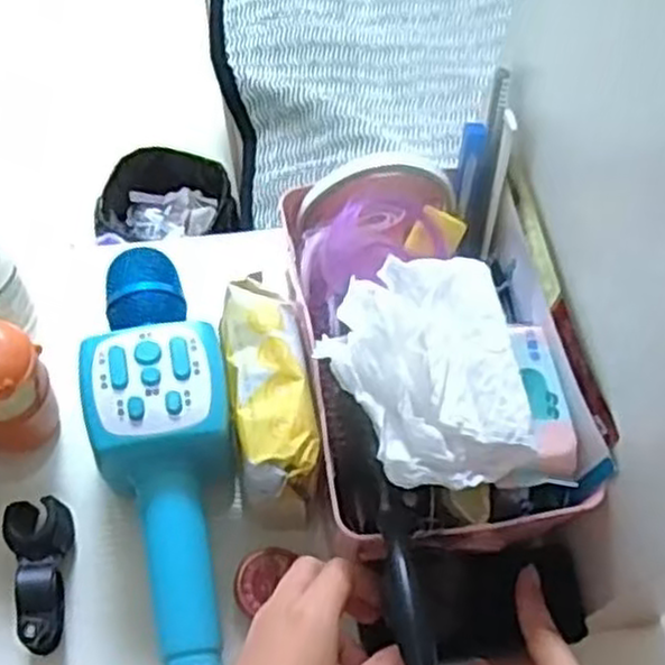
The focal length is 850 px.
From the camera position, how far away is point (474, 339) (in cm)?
39.0

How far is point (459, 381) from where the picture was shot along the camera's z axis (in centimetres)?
38.5

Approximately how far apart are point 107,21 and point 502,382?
234.5 centimetres

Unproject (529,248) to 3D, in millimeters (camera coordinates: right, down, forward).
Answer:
(98, -41, 436)

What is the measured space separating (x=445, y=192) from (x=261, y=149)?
2.703 feet

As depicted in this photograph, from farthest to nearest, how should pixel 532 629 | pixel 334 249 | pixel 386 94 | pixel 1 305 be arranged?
pixel 386 94, pixel 1 305, pixel 334 249, pixel 532 629

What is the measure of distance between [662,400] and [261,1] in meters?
1.17

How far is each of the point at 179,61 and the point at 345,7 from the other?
1166 millimetres

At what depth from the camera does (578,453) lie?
396 mm

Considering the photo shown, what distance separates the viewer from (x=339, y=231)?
434 mm

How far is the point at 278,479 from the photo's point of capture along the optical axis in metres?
0.41

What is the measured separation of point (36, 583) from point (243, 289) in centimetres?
18.7

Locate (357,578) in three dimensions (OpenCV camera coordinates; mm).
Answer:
(11, 112, 380)

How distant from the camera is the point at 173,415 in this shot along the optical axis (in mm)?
418

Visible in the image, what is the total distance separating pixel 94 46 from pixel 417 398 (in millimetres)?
2234

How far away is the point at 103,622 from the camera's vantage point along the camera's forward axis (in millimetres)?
435

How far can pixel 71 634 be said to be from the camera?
1.408 feet

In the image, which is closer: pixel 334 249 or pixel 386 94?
pixel 334 249

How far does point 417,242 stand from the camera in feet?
1.52

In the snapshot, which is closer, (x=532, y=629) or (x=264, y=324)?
(x=532, y=629)

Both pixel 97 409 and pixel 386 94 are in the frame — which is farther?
pixel 386 94

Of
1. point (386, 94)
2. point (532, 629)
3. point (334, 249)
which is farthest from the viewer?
point (386, 94)

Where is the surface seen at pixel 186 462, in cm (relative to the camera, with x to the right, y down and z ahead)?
(-7.4, 6.6, 42.4)
